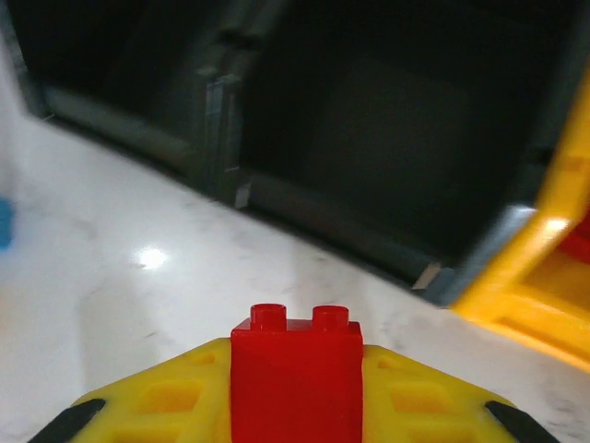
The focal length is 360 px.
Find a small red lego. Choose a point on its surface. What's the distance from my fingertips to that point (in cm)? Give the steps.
Where the fingertips would meet: pixel (297, 364), depth: about 9.3 cm
Small red lego: pixel (295, 377), depth: about 8.3 cm
Forward = object depth - fingertip depth = 8.3 - 9.3 = -1.0 cm
Right of the fingertips: about 0.0 cm
Down from the fingertips: about -0.1 cm
Straight-line distance = sqrt(forward^2 + right^2 + down^2) = sqrt((-1.0)^2 + 0.0^2 + (-0.1)^2) = 1.0 cm
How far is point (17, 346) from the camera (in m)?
0.207
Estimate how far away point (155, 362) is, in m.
0.198
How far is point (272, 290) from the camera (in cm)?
19.8
